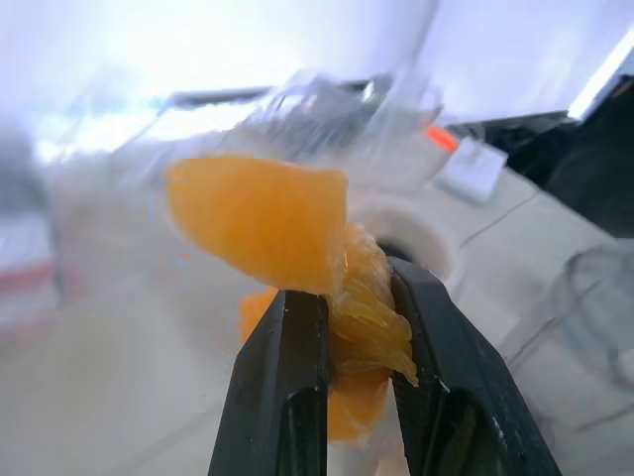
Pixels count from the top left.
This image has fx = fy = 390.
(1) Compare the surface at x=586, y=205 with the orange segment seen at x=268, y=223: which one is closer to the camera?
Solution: orange segment seen at x=268, y=223
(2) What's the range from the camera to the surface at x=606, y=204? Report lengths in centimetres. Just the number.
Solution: 80.2
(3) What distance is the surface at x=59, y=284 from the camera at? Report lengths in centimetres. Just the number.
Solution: 32.2
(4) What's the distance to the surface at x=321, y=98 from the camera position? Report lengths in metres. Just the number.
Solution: 0.635
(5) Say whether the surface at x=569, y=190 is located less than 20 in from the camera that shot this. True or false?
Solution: False.
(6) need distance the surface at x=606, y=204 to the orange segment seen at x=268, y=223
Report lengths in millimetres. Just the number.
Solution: 965
